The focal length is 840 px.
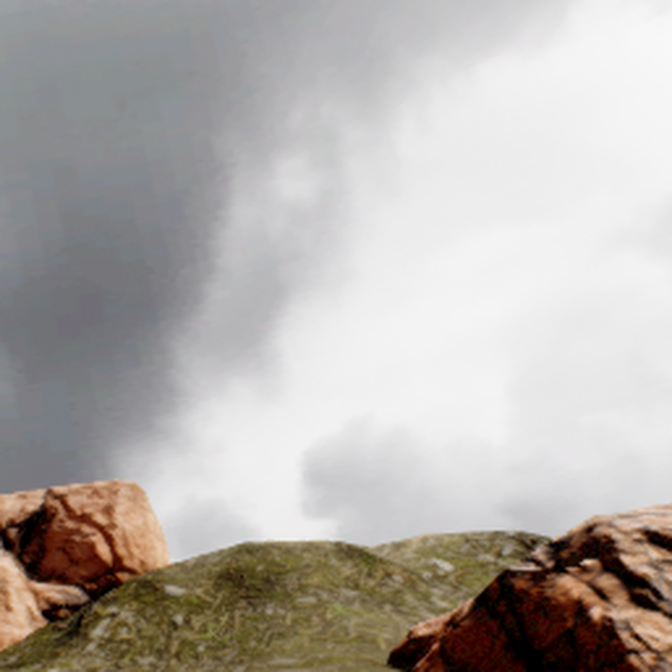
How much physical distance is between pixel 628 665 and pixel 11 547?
39530 mm

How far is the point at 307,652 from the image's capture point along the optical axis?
30421 millimetres

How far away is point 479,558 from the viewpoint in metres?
44.9

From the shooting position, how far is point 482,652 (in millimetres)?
23312

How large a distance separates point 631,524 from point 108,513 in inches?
1343

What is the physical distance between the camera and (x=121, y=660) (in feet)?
113

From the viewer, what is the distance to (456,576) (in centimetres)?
4261

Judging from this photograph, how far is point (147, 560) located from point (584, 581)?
106 ft

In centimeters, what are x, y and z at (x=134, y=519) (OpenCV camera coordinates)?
(-1267, 1193, 5016)

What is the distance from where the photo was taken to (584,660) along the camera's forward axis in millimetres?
20459

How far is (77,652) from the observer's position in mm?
36123

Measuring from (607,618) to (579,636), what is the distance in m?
0.87

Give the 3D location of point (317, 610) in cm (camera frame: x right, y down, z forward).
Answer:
(-86, 1276, 3609)

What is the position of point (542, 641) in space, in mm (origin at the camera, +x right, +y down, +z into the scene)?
(5571, 8526, 21933)

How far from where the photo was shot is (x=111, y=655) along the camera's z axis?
35019mm

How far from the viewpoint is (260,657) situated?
1224 inches
